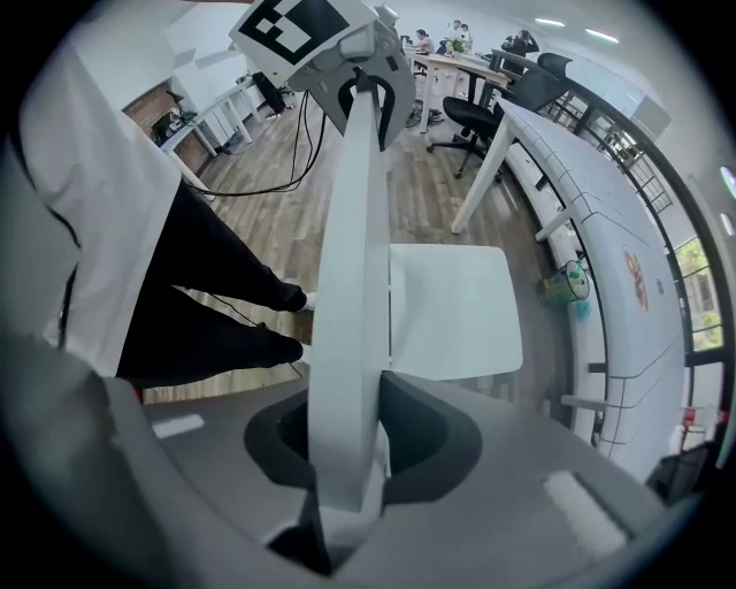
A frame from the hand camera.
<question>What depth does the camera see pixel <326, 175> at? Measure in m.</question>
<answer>About 1.26 m from the camera.</answer>
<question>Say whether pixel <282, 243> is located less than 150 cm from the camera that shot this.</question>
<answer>Yes.</answer>
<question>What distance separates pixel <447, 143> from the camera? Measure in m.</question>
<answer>About 1.20 m from the camera.</answer>
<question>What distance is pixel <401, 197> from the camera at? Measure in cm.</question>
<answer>Somewhere near 114 cm.</answer>
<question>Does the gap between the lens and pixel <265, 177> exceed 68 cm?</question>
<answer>Yes.</answer>
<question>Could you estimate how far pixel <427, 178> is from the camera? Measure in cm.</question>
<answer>119 cm, roughly.</answer>
